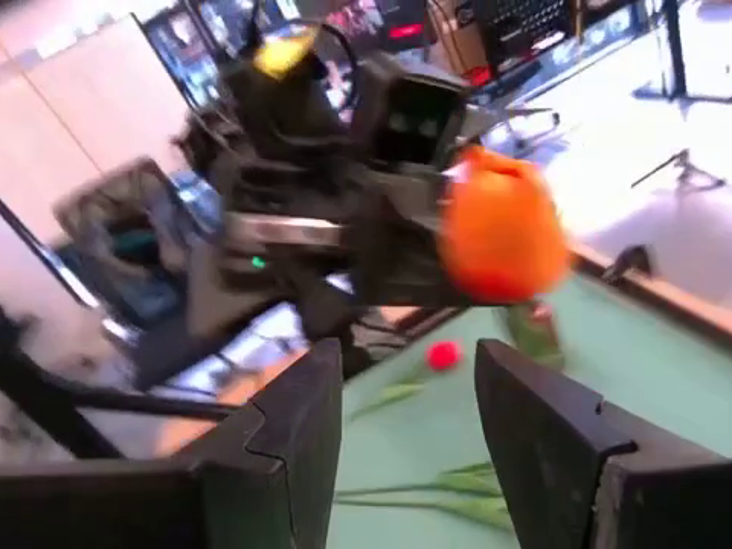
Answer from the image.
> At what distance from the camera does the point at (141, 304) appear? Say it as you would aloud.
Two hundred eighteen centimetres.
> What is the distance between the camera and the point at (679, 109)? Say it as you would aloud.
Two hundred ninety-three centimetres.
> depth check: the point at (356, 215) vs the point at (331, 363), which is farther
The point at (356, 215).
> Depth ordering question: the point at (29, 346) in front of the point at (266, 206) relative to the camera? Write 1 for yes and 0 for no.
0
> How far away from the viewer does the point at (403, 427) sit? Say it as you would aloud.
Sixty-four centimetres.
